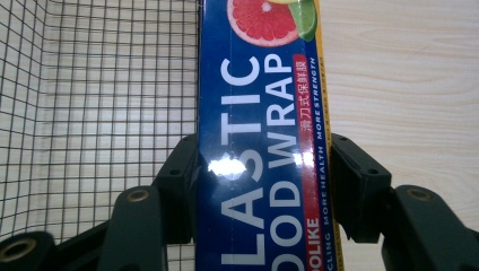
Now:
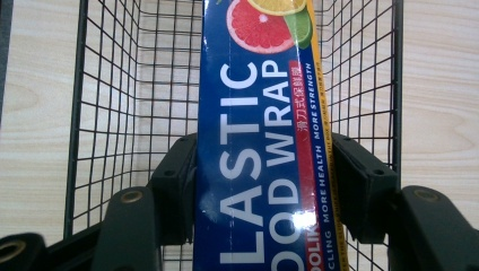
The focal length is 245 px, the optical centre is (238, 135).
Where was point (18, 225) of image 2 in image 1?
out of view
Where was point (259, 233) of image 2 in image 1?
moved
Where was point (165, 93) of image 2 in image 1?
[60, 172]
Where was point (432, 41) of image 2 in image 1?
hidden
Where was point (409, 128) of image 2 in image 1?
hidden
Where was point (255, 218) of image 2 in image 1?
moved
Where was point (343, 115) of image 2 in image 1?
hidden
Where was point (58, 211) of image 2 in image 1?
out of view
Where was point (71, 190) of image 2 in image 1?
out of view
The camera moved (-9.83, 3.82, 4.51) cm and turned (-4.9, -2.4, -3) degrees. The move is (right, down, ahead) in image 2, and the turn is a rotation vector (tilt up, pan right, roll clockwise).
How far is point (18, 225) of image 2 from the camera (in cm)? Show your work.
Match in image 1: out of view, so can't triangulate
Depth ≈ 17.1 cm
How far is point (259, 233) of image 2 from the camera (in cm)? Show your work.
Match in image 1: it moved, so can't triangulate
Depth ≈ 6.9 cm
